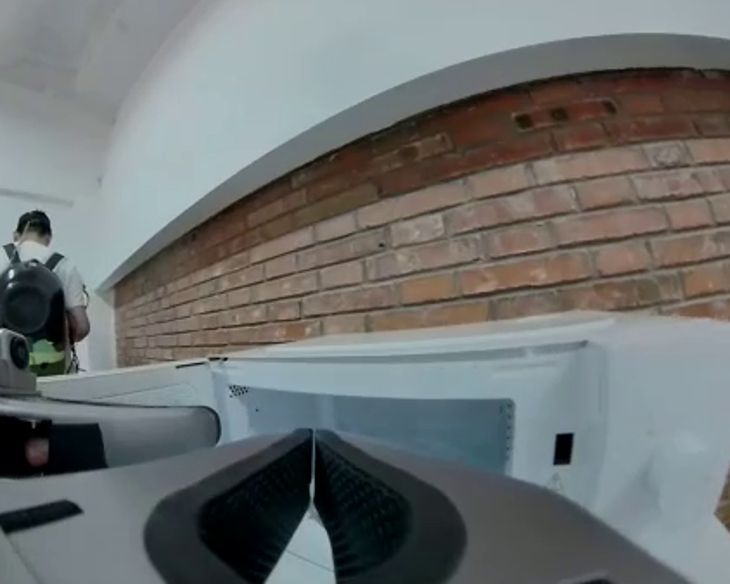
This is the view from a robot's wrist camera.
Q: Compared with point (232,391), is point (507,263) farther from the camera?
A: yes
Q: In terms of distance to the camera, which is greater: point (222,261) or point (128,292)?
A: point (128,292)
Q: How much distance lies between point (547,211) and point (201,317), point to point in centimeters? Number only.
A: 104.3
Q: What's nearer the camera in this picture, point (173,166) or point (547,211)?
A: point (547,211)
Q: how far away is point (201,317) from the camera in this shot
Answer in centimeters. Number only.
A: 84.4
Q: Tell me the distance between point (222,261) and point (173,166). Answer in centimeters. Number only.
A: 40.8
